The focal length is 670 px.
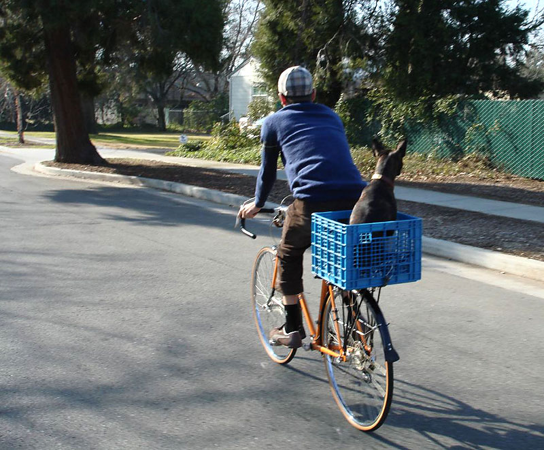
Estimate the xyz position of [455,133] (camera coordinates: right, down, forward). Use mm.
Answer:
(4841, -2416, 17562)

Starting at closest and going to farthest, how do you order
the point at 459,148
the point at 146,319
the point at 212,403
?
the point at 212,403 < the point at 146,319 < the point at 459,148

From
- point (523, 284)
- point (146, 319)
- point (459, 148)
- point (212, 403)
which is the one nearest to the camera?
point (212, 403)

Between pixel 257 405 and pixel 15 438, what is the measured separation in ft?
4.67

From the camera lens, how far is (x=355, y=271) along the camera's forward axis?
139 inches

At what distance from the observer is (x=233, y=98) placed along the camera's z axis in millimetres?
45000

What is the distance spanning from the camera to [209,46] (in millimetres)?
16797

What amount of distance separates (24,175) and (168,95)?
181 ft

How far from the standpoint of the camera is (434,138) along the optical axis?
18.2 meters

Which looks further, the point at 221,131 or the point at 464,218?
the point at 221,131

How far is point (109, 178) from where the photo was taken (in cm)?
1664

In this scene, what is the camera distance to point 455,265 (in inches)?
316

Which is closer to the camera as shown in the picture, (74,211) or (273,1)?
(74,211)

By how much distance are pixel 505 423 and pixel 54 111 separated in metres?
17.2

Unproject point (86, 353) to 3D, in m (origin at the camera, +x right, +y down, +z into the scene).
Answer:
(-1.41, 0.98, 5.07)

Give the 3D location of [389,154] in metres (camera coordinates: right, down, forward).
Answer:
(0.67, -0.40, 3.78)

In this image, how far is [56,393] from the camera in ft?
14.2

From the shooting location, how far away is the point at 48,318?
19.3ft

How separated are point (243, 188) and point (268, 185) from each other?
9.69 meters

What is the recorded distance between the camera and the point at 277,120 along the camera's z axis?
4176 millimetres

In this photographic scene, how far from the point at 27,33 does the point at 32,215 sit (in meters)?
9.10

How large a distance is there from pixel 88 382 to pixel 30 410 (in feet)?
1.69

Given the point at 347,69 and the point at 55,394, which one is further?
the point at 347,69
